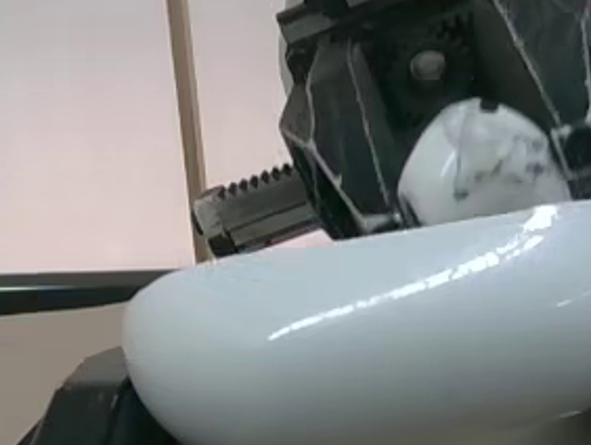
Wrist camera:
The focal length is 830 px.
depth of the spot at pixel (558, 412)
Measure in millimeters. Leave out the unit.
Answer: 80
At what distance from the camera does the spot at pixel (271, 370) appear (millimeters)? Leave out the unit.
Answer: 75
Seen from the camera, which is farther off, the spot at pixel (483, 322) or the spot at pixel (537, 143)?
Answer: spot at pixel (537, 143)
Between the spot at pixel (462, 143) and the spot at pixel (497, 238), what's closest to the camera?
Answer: spot at pixel (497, 238)
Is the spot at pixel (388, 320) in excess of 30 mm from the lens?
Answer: Yep.
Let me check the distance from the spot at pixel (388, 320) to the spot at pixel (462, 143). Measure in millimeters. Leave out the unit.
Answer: 46
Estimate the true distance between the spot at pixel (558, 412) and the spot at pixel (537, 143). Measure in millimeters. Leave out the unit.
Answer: 43
